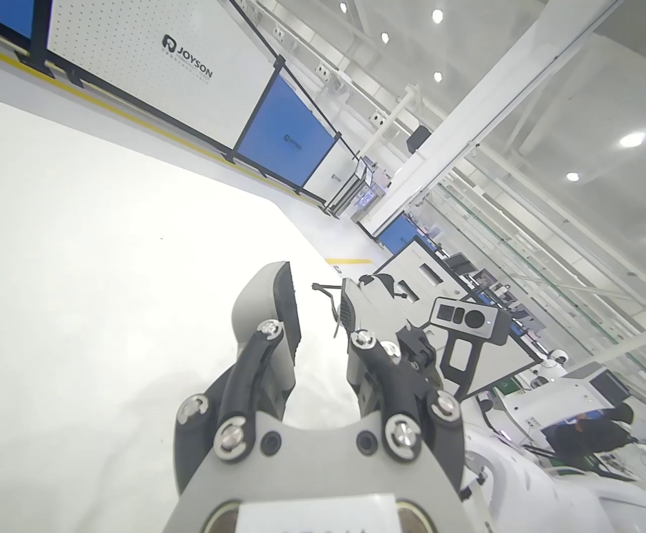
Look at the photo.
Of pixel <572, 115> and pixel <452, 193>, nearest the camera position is pixel <572, 115>.
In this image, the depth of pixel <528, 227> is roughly 4.3 m.
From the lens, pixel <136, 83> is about 1.5 m away.
